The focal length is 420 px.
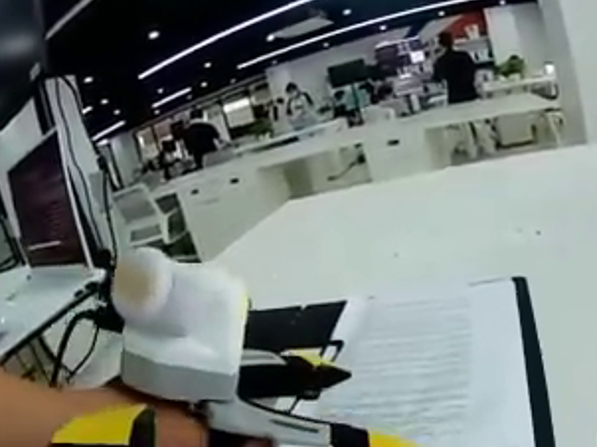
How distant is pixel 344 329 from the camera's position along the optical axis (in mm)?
471

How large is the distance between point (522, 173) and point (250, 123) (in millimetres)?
5406

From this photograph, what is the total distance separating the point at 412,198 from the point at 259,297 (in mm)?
461

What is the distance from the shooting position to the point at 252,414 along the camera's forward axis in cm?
20.6

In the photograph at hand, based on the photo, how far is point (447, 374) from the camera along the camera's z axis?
332mm

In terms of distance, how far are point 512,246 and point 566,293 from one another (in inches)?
6.55

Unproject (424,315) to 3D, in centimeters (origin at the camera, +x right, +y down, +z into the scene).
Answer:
(13.7, 10.2, 44.0)

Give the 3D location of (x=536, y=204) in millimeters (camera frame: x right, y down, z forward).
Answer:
(421, -37, 658)

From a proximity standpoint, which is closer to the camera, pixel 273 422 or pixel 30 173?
pixel 273 422

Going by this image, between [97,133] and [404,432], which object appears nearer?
[404,432]

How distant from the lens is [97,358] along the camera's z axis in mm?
643

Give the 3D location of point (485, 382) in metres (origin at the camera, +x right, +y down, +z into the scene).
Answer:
(0.151, 0.132, 0.302)

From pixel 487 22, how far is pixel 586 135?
13.281ft

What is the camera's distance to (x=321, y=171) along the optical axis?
3872 millimetres

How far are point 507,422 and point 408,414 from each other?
0.268 ft

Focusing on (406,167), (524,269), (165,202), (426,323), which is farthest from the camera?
(165,202)

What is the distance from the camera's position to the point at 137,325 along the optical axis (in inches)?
7.75

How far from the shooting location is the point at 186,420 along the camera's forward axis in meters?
0.200

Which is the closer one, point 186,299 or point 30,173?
point 186,299

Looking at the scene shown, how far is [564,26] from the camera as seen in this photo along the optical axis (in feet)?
6.816

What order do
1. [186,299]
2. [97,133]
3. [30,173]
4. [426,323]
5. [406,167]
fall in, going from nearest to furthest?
[186,299] < [426,323] < [30,173] < [406,167] < [97,133]

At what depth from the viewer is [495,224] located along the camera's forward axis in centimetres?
63.9

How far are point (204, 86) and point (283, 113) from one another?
4.204 feet
